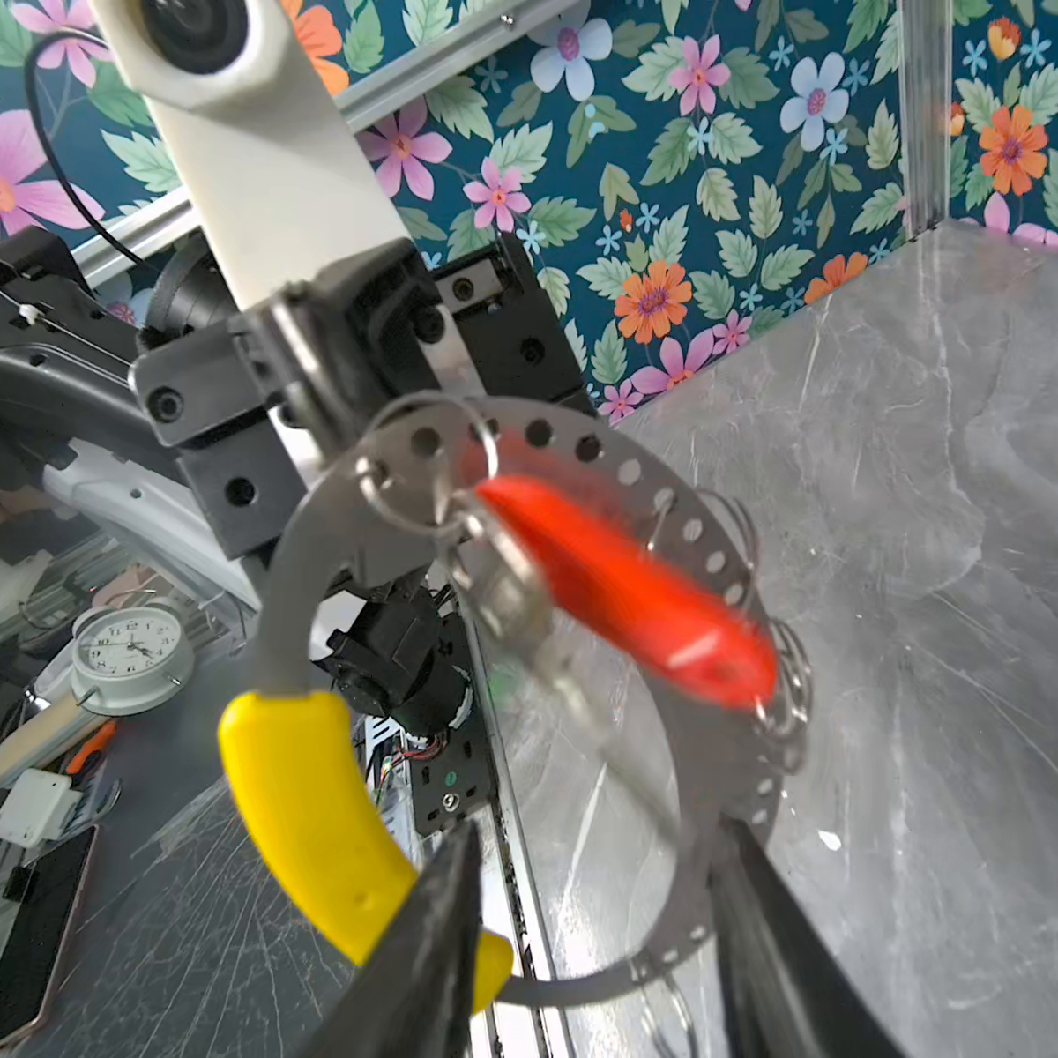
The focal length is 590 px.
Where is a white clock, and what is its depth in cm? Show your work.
Location: (131, 651)
Endpoints: (127, 609), (137, 711)
Span in the image = sqrt((137 - 127)**2 + (711 - 609)**2) = 102 px
Actual span ~ 11.6 cm
Depth = focal length * actual span / span in the image = 590 * 11.6 / 102 = 67.1 cm
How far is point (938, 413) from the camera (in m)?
0.549
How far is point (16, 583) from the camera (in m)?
1.020
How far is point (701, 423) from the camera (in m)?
0.672
